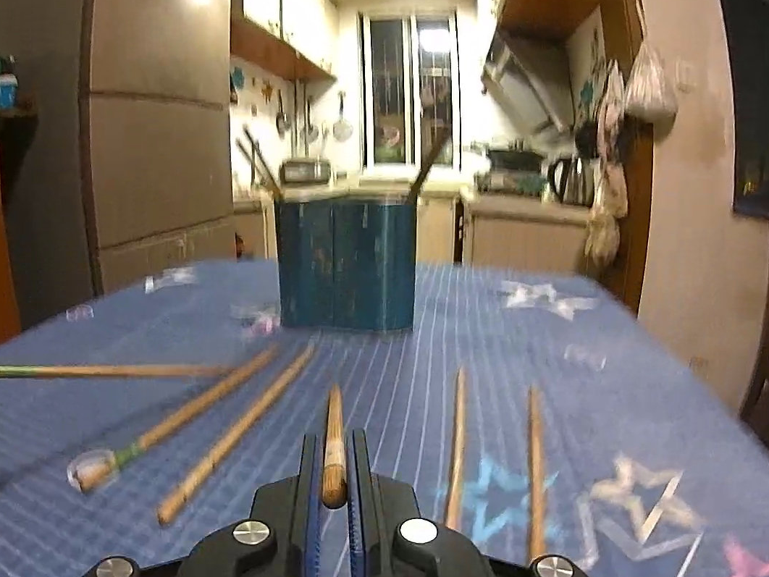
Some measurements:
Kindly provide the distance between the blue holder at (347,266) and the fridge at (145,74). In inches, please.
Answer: About 32.6 in.
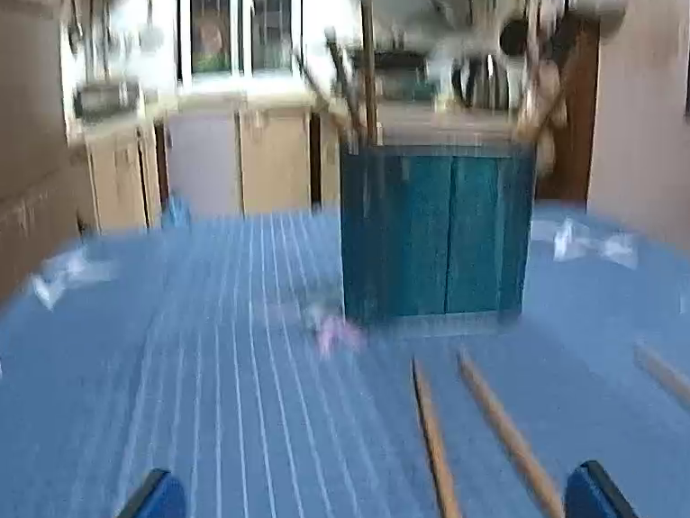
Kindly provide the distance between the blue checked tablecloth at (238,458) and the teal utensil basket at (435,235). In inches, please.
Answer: About 8.1 in.
